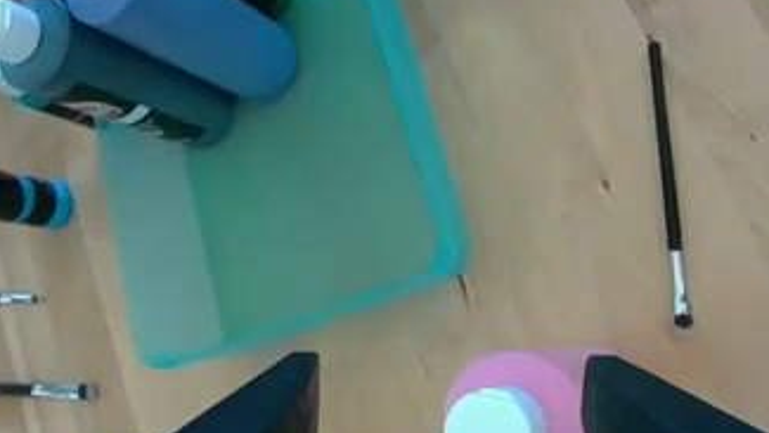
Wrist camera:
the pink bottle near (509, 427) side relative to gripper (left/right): right
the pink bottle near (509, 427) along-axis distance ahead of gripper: 9.9 cm
